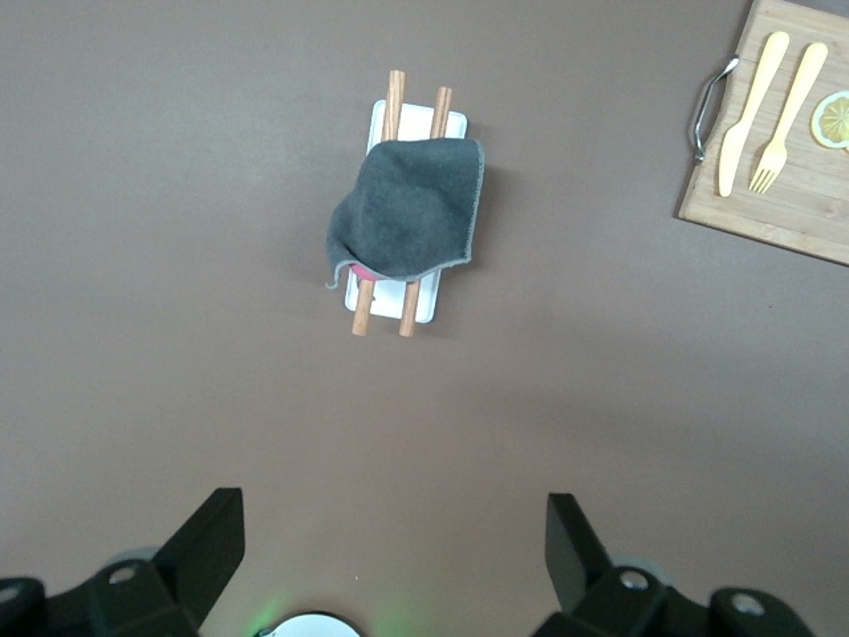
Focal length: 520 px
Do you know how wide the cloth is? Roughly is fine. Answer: Roughly 149 mm.
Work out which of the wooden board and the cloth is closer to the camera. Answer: That's the cloth.
